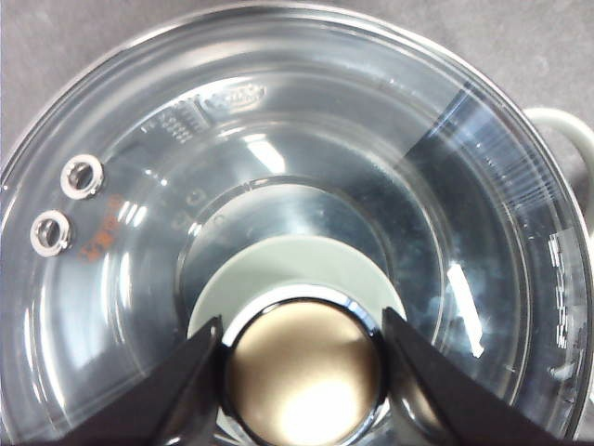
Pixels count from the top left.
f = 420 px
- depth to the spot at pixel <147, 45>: 15.8 cm
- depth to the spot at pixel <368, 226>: 27.4 cm
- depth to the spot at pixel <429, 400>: 8.4 cm
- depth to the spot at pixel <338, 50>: 16.8 cm
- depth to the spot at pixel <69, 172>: 16.3 cm
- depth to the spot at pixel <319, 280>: 12.2 cm
